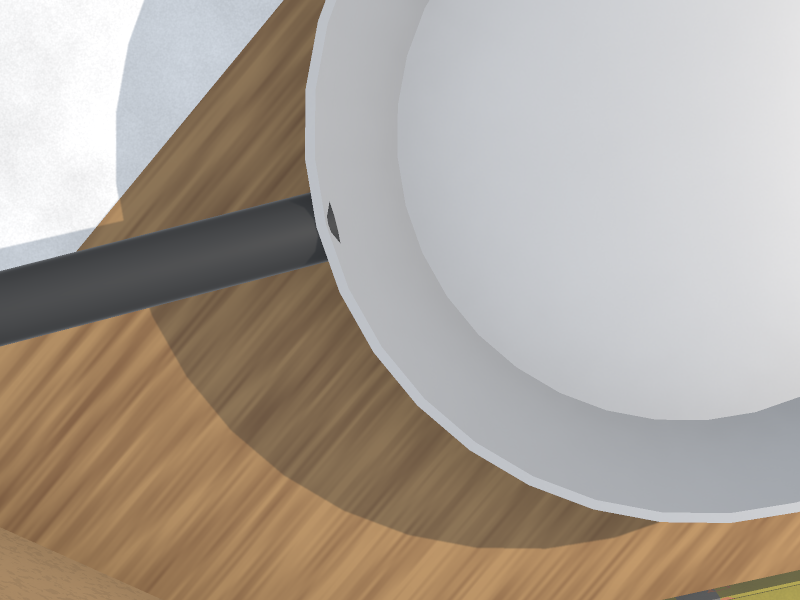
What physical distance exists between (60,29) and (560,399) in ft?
0.663

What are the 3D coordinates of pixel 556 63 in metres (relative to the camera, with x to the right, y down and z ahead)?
(0.050, -0.076, 0.629)

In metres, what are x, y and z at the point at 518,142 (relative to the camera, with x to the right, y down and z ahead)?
(0.038, -0.051, 0.631)

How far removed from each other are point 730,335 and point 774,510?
6.6 centimetres

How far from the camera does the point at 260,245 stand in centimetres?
59.0

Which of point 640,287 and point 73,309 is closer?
point 73,309

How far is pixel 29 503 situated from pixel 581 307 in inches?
7.57

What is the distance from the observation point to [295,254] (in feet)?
1.948

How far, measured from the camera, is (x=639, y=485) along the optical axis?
0.603 m

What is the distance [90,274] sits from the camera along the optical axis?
582mm

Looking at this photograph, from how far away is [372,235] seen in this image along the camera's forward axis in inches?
24.08

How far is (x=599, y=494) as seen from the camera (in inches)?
23.49

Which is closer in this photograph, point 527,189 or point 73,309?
point 73,309

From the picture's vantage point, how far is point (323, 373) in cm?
64.0

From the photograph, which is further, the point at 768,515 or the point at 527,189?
the point at 527,189

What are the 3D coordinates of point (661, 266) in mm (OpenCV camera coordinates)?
(84, -11, 631)

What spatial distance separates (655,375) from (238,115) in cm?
15.9

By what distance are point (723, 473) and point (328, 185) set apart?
0.152m

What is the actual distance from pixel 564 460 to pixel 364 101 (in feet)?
0.421

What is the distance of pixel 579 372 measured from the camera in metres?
0.634

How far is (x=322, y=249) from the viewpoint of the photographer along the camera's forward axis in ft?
1.953
